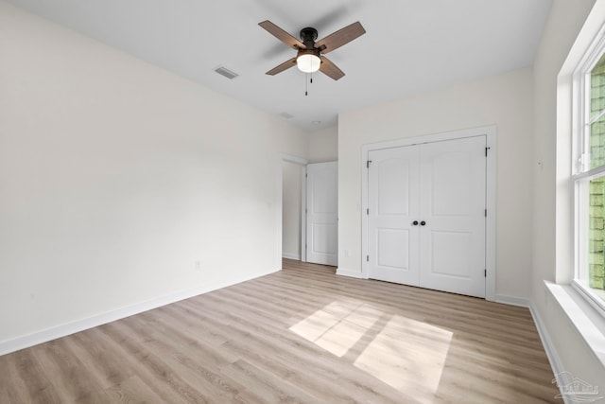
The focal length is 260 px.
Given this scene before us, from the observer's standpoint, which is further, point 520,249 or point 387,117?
point 387,117

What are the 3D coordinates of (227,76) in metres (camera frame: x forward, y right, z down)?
(3.37, -0.98, -1.64)

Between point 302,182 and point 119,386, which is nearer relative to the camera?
point 119,386

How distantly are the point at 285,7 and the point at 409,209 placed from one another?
10.0ft

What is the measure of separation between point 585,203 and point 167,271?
400 cm

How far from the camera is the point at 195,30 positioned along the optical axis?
2504 millimetres

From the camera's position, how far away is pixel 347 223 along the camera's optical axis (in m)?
4.56

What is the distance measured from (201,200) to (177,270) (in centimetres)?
97

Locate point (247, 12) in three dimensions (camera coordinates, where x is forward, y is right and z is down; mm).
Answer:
(2273, -486, -1662)

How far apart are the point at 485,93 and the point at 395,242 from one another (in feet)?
7.75

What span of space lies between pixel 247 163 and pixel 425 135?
2.80 meters

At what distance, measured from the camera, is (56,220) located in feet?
7.81

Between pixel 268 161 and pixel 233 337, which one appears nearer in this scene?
pixel 233 337

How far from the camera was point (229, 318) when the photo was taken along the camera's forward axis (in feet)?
9.09

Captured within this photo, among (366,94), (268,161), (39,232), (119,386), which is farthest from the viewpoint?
(268,161)

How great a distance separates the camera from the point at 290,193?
6086 millimetres

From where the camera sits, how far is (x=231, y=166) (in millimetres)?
4043

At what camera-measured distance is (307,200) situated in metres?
5.65

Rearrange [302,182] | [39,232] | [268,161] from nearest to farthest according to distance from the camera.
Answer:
[39,232], [268,161], [302,182]

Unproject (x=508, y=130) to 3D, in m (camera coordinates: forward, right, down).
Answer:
(3.23, 2.57, -0.90)

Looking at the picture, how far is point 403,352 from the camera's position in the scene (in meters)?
2.13

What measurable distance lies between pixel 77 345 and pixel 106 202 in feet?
4.33

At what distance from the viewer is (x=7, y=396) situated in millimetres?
1645
